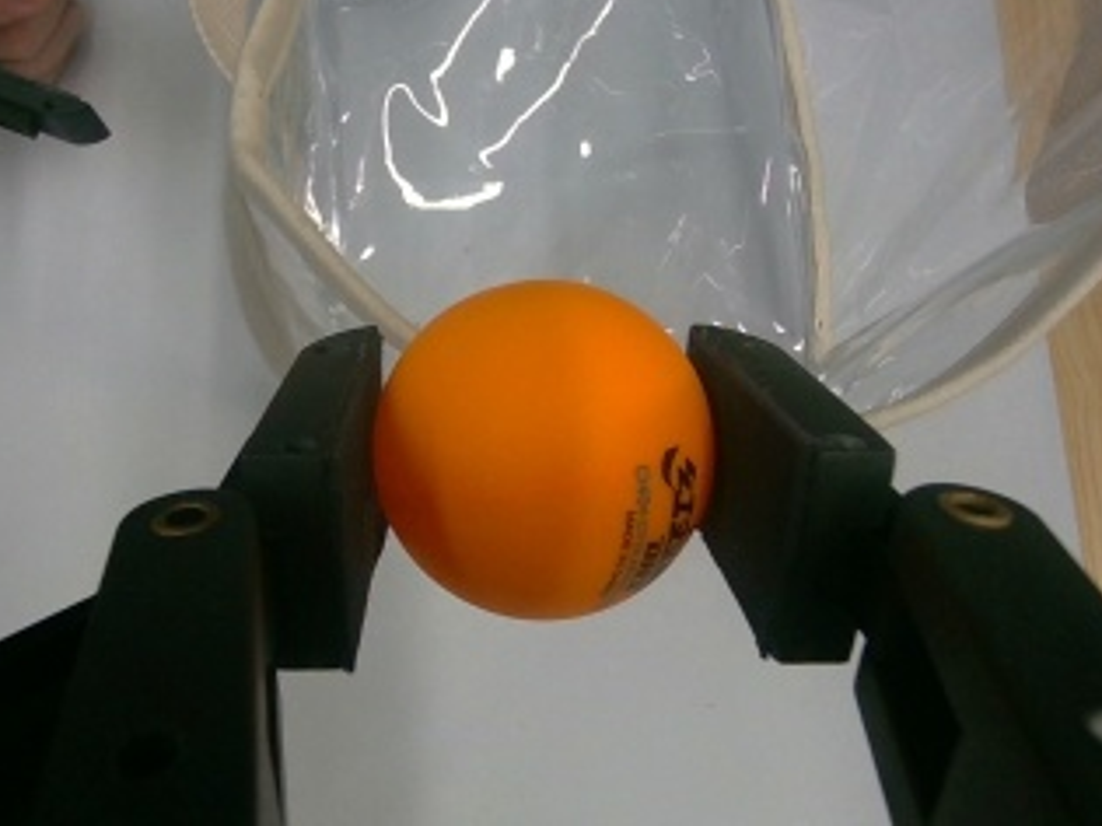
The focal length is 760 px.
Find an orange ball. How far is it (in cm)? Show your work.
Location: (540, 421)
Endpoints: (544, 281), (544, 617)
Span in pixels = 617 - 281 = 336 px
Real span ≈ 4.1 cm
Depth = focal length · real span / span in pixels = 760 · 4.1 / 336 = 9.3 cm
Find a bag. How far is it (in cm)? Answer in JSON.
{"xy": [851, 169], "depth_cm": 35.0}
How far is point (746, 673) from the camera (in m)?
0.320
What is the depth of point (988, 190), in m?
0.350
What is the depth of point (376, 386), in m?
0.103
